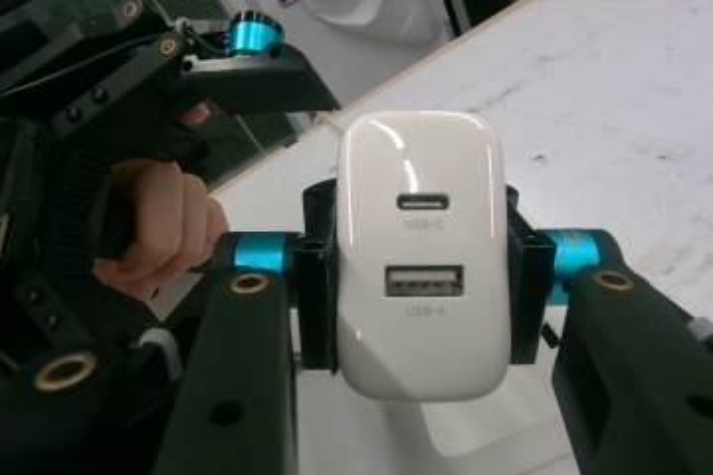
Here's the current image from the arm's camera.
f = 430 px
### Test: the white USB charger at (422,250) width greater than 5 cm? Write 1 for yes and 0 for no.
0

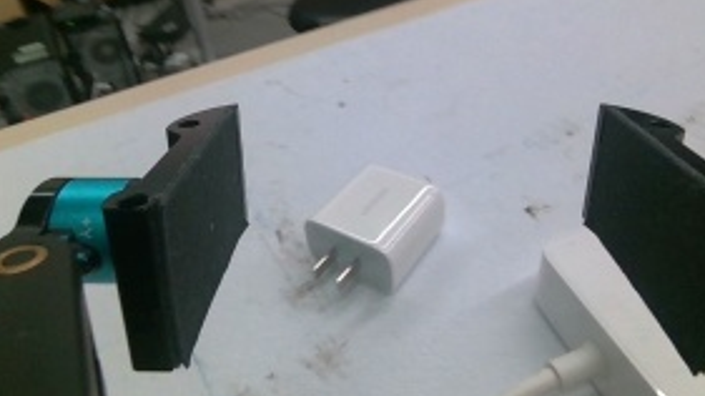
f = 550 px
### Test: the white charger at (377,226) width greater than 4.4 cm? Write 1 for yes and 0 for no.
1

